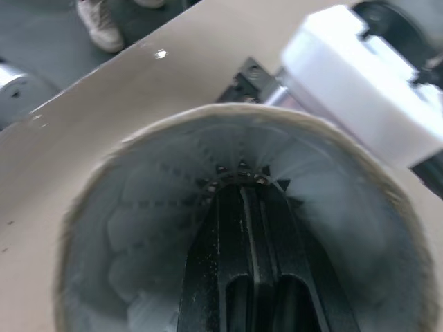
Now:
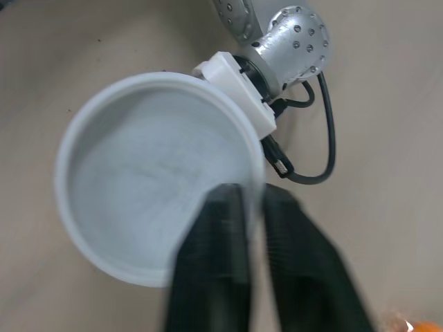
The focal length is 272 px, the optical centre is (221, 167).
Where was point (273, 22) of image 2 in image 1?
moved
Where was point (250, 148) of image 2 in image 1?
moved
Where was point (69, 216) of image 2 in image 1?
moved
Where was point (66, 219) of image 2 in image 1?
moved
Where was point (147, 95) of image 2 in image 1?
moved
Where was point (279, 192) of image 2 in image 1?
on the gripper
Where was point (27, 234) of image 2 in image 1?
out of view
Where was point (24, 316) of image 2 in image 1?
out of view
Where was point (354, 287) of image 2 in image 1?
on the gripper
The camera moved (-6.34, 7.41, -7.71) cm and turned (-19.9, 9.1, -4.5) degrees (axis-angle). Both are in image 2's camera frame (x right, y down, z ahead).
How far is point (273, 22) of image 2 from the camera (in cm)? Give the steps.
Match in image 1: it moved, so can't triangulate
Depth ≈ 20.6 cm
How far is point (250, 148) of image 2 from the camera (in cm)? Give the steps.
Match in image 1: it moved, so can't triangulate
Depth ≈ 9.7 cm
